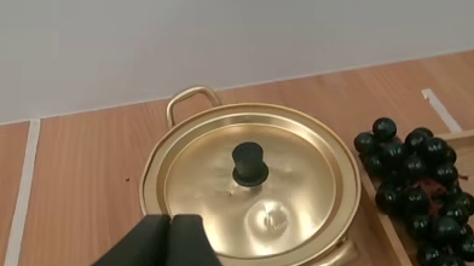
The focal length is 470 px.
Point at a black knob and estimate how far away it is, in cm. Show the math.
Pixel: (250, 173)
Endpoints: (250, 142), (250, 186)
Span in pixels = 186 - 142 = 44 px
Real span ≈ 3.4 cm
Distance = focal length × real span / span in pixels = 470 × 3.4 / 44 = 36.3 cm
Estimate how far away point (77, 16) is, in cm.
47.1
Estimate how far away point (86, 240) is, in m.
0.423
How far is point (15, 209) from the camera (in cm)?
45.5
